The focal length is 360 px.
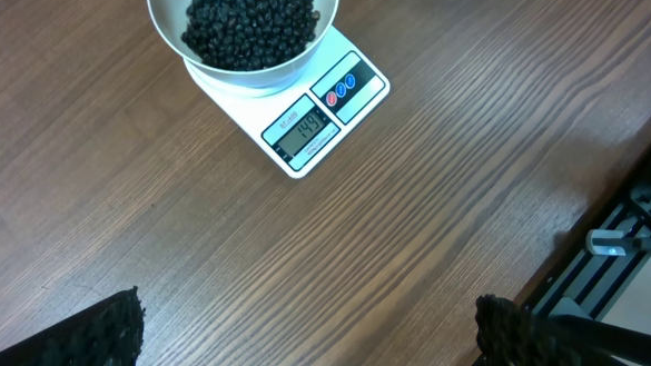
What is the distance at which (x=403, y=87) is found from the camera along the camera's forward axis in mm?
418

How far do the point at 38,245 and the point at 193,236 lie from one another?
0.156m

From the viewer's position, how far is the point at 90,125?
383 mm

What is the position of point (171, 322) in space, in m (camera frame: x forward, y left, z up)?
(0.356, 0.154, -0.139)

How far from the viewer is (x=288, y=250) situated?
377mm

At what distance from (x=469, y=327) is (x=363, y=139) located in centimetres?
22.9

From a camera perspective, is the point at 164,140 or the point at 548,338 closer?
the point at 548,338

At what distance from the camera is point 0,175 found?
1.206ft

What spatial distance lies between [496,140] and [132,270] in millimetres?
419

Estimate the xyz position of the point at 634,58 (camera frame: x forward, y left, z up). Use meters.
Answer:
(0.448, -0.381, 0.154)

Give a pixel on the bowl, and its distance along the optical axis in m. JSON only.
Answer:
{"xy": [167, 28], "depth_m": 0.318}

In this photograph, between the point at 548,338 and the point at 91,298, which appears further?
the point at 91,298

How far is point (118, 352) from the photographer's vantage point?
0.084m

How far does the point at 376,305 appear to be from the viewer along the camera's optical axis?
0.375 metres

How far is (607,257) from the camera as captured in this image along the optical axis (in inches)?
15.66

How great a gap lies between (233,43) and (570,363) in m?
0.358

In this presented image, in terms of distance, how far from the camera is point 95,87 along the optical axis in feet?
1.283

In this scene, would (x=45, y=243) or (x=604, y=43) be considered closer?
(x=45, y=243)
